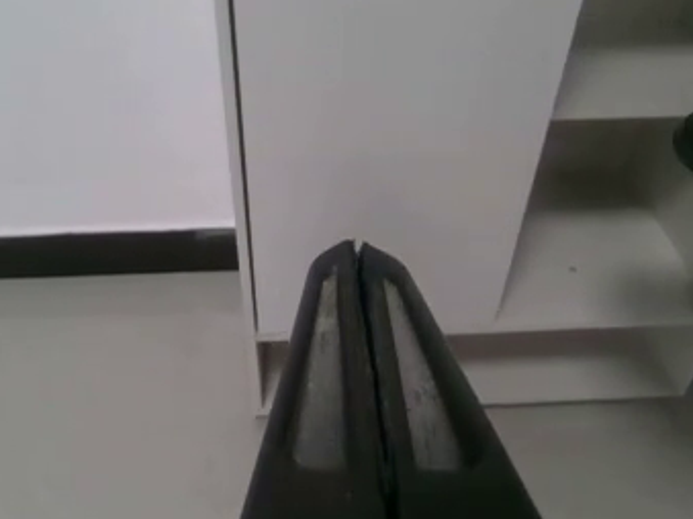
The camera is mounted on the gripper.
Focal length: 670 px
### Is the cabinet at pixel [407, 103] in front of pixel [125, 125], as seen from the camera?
Yes

